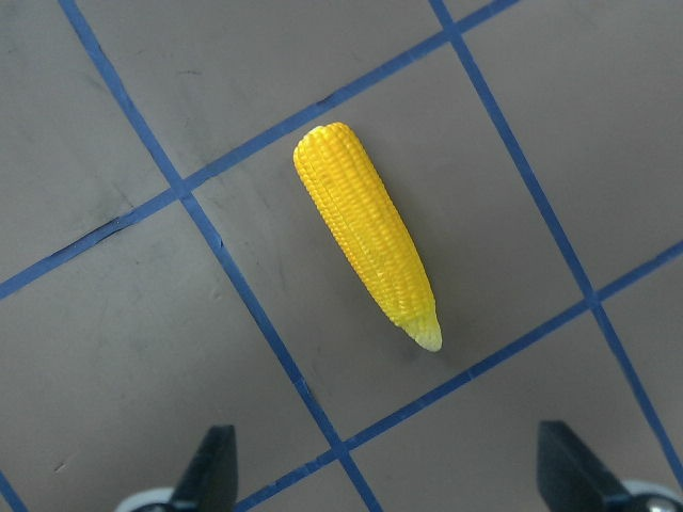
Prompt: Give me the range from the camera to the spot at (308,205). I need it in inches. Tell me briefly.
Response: The spot at (308,205) appears at a camera distance of 15.1 in.

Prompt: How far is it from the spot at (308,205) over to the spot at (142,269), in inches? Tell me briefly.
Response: From the spot at (308,205) to the spot at (142,269) it is 5.4 in.

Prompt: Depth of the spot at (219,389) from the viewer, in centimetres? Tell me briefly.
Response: The spot at (219,389) has a depth from the camera of 39.0 cm.

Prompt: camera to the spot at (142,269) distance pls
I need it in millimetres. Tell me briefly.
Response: The spot at (142,269) appears at a camera distance of 378 mm.

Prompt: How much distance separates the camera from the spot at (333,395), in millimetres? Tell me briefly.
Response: The z-distance from the camera to the spot at (333,395) is 397 mm.

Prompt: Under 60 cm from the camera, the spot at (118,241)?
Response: Yes.

